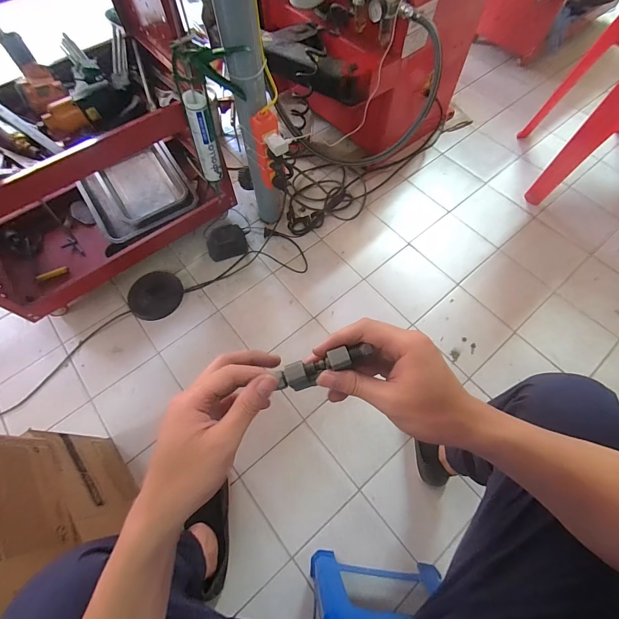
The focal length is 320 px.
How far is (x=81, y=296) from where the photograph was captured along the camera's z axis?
3.012 feet

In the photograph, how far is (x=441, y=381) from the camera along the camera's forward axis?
0.771ft

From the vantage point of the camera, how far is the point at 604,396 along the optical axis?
1.126 ft

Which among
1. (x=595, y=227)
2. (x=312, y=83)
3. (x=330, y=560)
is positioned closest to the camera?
(x=330, y=560)

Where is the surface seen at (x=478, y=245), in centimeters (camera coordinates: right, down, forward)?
(52.6, -19.8, 99.1)

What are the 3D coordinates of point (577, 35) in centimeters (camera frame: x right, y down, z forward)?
(117.8, -120.1, 139.3)

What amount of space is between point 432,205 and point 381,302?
1.357 feet

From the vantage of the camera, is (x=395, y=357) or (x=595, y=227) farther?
(x=595, y=227)

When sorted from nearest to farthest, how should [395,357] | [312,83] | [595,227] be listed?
1. [395,357]
2. [312,83]
3. [595,227]

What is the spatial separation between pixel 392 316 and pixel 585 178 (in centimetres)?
86.5

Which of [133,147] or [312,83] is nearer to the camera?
[312,83]

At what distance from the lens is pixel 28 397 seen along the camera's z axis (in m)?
0.815

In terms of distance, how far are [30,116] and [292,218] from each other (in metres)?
0.664

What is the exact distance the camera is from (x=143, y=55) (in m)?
0.782

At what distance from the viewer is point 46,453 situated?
21.29 inches

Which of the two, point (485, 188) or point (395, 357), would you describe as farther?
point (485, 188)

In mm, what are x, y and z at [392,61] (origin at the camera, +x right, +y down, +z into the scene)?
(220, -658, 843)

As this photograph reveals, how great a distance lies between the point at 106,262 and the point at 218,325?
0.362 metres

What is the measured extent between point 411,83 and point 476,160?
1.235 feet

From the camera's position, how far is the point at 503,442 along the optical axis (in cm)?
23.9

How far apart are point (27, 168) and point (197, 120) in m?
0.362

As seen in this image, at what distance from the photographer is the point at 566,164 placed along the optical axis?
37.11 inches

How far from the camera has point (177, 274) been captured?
0.963 metres
